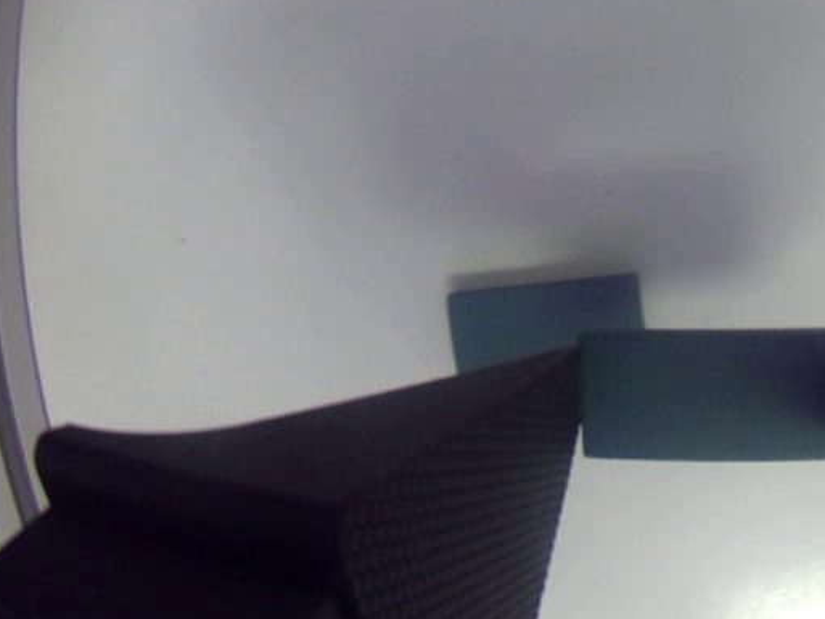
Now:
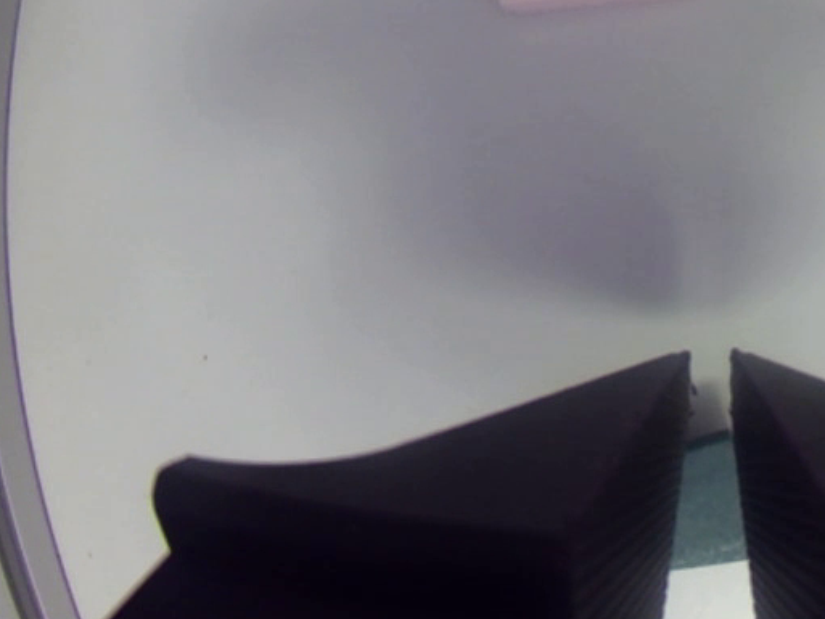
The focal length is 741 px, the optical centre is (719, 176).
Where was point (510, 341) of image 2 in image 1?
[425, 176]
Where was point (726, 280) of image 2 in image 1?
[597, 102]
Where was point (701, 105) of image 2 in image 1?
out of view
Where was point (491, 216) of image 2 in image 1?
[406, 76]
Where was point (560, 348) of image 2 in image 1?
[466, 176]
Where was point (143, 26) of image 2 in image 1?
out of view
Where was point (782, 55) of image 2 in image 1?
out of view
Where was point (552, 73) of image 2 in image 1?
out of view
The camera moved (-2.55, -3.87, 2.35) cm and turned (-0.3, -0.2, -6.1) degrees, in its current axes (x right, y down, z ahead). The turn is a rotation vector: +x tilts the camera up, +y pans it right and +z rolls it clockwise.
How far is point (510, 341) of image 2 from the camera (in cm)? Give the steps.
In image 1: (425, 176)
Lens distortion: too large to triangulate
Estimated depth ≈ 13.3 cm
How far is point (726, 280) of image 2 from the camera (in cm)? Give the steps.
In image 1: (597, 102)
Lens distortion: small
Without the rotation = (597, 102) rotated by (0.3, 0.2, 6.1) degrees = (608, 86)
Shift in y = 86 - 280 = -194 px
Pixels from centre = 86 - 176 = -90 px
Depth = (focal length × move down - pixels from centre × move ahead) / shift = (741 × (-3.87) - (-90) × 2.35) / (-194) = (-2867.67 - (-211.5)) / (-194) = -2656.17 / (-194) = 13.7 cm
